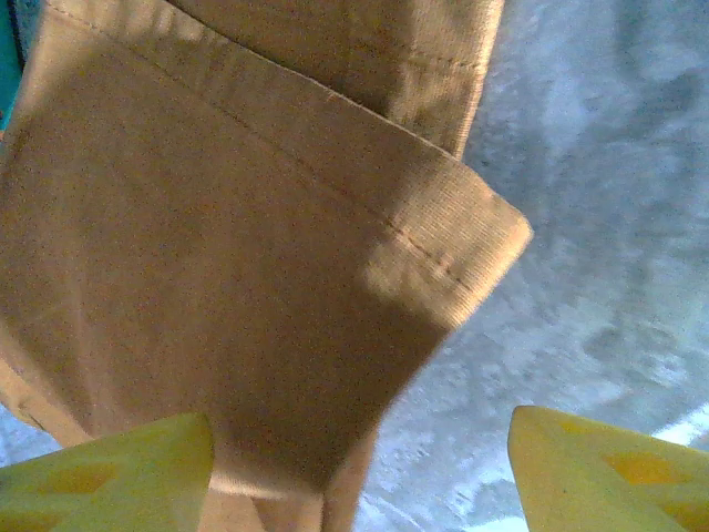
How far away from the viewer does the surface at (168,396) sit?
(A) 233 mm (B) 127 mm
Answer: B
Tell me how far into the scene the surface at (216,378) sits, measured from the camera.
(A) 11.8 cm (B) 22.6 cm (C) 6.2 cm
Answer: A
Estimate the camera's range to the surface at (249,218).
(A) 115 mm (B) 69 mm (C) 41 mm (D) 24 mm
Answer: A
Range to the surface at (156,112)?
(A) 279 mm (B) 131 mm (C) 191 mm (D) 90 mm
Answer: B
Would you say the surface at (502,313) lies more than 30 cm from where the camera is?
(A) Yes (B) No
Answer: B
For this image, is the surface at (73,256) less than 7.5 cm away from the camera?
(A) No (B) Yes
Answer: A
